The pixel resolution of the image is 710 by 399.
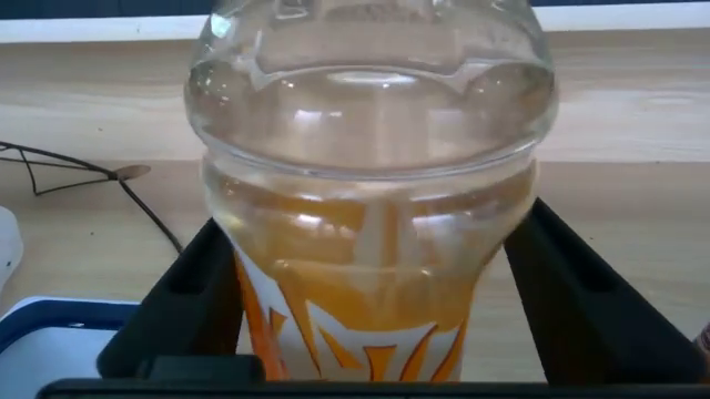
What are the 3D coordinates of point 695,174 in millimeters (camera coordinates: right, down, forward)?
(393, -28, 411)

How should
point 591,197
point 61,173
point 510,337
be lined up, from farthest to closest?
point 61,173, point 591,197, point 510,337

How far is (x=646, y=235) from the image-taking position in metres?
0.319

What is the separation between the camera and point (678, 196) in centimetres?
37.1

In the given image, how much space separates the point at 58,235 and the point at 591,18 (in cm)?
52.1

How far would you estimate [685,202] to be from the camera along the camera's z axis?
14.27 inches

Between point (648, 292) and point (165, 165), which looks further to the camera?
point (165, 165)

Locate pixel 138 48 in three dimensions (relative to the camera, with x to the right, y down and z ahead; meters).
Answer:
(-0.262, -0.184, 0.435)

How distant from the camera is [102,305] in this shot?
16.0 cm

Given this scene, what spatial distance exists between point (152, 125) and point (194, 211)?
0.595ft

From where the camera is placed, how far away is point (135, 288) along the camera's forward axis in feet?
0.903

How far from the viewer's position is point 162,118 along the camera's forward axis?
1.558 feet

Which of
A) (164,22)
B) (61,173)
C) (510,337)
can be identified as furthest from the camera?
(61,173)

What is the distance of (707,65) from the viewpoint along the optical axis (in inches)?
15.15

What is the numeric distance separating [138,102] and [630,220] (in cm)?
57.8

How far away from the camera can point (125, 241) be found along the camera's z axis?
0.334m

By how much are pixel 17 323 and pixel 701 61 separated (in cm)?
60.0

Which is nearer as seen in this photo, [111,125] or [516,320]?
[516,320]

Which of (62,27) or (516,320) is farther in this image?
(62,27)

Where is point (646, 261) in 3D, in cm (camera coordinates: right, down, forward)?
(23.7, 5.0, 28.9)

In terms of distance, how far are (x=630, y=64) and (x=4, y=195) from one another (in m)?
0.728

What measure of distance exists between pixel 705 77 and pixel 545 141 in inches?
6.68

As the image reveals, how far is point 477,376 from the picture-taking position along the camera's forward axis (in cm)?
20.6
